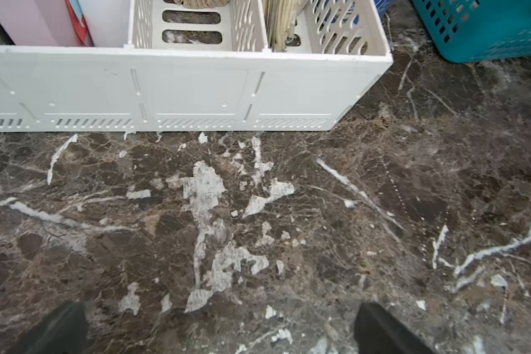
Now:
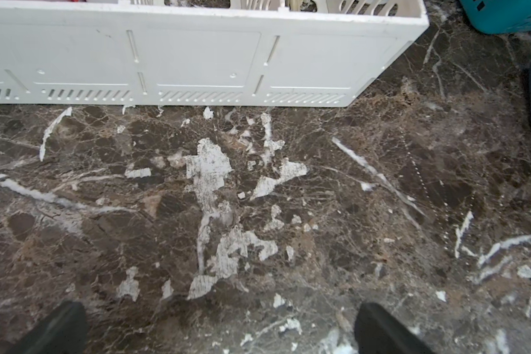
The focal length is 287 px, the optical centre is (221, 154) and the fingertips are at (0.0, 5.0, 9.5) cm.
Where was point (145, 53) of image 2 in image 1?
[146, 87]
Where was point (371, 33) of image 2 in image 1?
[344, 69]
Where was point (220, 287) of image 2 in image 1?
[216, 300]
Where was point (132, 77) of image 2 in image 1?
[134, 107]
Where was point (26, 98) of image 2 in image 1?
[36, 126]
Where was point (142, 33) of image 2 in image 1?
[144, 71]
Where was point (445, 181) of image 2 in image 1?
[421, 197]
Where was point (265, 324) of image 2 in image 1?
[258, 335]
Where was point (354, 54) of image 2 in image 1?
[330, 86]
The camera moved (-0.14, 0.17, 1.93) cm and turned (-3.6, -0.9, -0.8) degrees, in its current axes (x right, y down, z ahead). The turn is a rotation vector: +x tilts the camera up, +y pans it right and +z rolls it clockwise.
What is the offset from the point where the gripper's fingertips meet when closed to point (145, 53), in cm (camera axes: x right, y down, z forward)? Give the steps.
Match in image 1: (146, 87)
Lens distortion: small, but non-square pixels can throw off triangulation
Estimated depth ≈ 16.9 cm
Right of the camera ≈ -4.4 cm
Down from the camera ≈ -5.6 cm
From the fingertips = (right, down, depth) - fingertips = (-4.4, -5.6, 16.9) - (0.0, 5.0, 9.5) = (-4.4, -10.6, 7.4) cm
Between the fingers? no
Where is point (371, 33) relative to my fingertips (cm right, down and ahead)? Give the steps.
Match in image 1: (344, 69)
Lens distortion: small
With the camera's turn undone = (344, 69) rotated by (3.6, 0.9, 0.8) degrees = (353, 50)
Parallax in x = 353 - 371 = -18 px
Pixels from centre = 353 - 221 = 132 px
Depth = (focal length · move right - pixels from centre · move ahead) / parallax = (287 · (-0.14) - 132 · 1.93) / (-18) = (-40.18 - 254.76) / (-18) = -294.94 / (-18) = 16.4 cm
Right of the camera ≈ 8.6 cm
Down from the camera ≈ -6.5 cm
From the fingertips = (right, down, depth) - fingertips = (8.6, -6.5, 16.4) - (0.0, 5.0, 9.5) = (8.6, -11.5, 6.9) cm
Between the fingers? no
